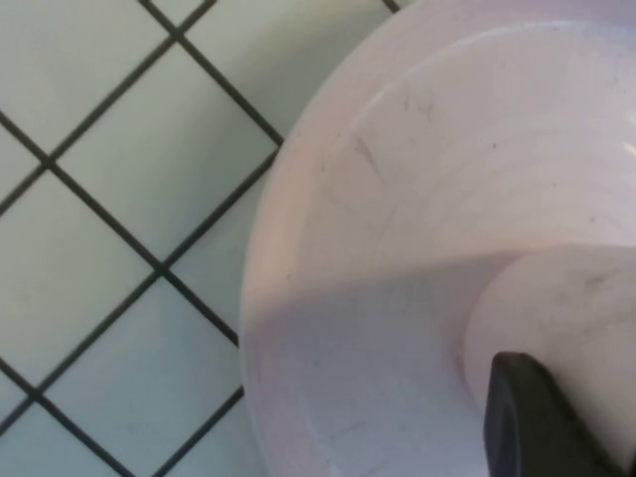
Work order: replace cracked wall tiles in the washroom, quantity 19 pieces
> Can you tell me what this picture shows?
A close-up of a pale pinkish round dish-like object with a smooth rounded piece on it, over white tiles with dark grout lines, and a dark gripper tip at the bottom right.
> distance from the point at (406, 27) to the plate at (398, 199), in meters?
0.050
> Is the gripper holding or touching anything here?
Its dark fingertip appears to be against a pale, rounded object in the lower right.
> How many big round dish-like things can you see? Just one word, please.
One
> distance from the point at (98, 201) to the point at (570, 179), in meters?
0.143
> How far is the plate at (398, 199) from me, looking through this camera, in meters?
0.182
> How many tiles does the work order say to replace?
19 pieces
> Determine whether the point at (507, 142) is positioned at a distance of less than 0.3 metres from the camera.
Yes
